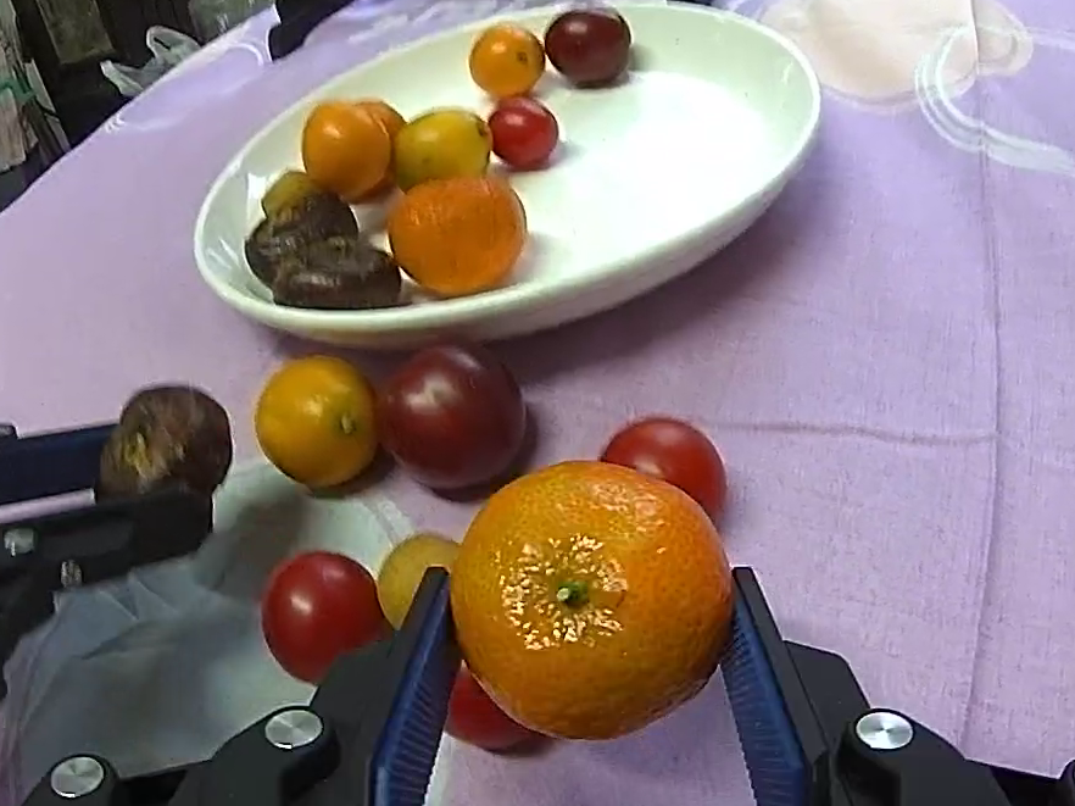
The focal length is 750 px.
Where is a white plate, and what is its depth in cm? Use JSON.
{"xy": [672, 159], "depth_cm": 28.8}
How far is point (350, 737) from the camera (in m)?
0.08
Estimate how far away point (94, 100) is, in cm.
146.4
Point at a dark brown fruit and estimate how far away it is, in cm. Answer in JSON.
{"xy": [171, 439], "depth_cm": 16.3}
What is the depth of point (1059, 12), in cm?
32.1
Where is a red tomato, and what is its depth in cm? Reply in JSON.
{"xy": [664, 450], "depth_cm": 17.3}
